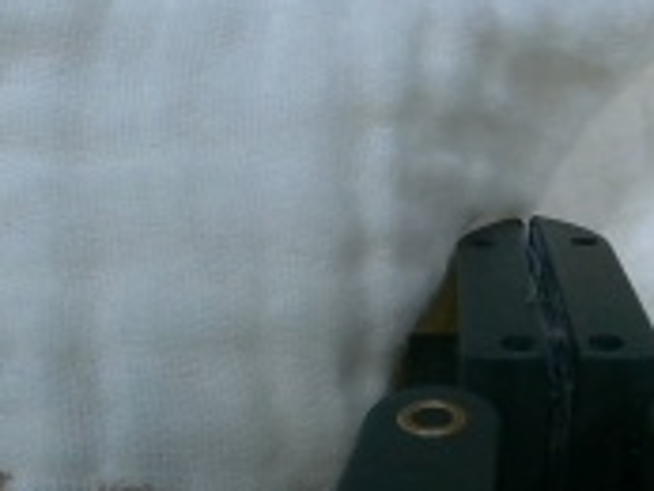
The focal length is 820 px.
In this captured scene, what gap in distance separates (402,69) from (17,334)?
5.4 centimetres

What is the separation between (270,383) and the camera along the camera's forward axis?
3.77 inches

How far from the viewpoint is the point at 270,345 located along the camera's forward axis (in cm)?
9.7

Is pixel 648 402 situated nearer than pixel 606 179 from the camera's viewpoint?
Yes

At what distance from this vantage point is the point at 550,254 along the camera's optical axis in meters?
0.097

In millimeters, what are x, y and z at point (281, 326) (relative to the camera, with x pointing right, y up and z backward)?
(-5, -9, -97)

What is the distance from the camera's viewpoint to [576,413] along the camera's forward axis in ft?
0.251

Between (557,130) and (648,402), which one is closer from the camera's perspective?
(648,402)

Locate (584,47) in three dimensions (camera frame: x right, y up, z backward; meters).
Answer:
(0.034, 0.026, -0.107)

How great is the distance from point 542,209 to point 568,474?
47 mm

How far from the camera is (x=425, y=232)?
0.103 m

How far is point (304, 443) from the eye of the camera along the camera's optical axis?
9.5cm

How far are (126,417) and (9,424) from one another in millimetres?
12

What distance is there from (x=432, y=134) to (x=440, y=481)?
0.166 feet

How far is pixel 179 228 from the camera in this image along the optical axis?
0.100 m

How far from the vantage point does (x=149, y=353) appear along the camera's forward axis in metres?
0.096

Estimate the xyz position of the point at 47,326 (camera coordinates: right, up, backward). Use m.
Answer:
(-0.031, -0.009, -0.098)

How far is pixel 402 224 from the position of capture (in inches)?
4.01

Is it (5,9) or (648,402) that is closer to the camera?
(648,402)

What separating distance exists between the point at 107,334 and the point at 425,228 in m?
0.039

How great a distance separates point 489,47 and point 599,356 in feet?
0.150
